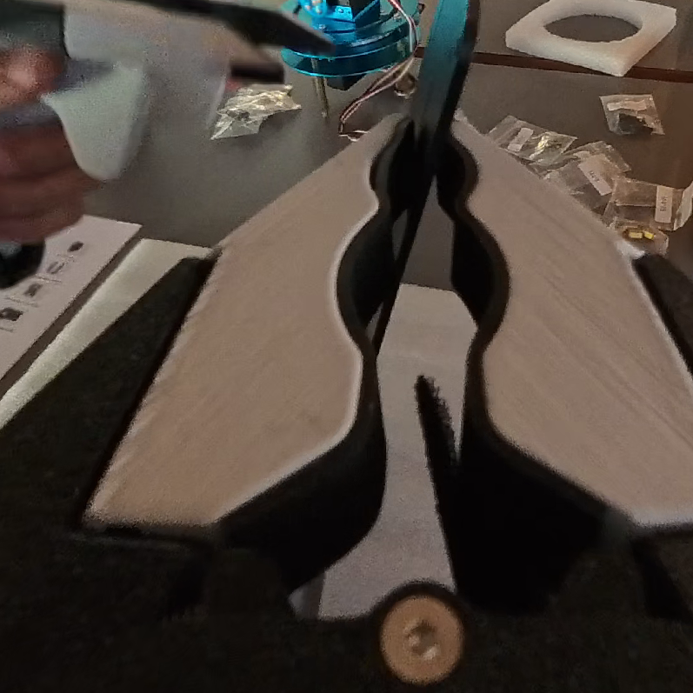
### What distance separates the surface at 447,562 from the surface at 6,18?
26.6 cm.

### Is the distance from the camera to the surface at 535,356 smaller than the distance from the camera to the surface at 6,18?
Yes.

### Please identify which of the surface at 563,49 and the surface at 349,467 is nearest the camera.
The surface at 349,467.

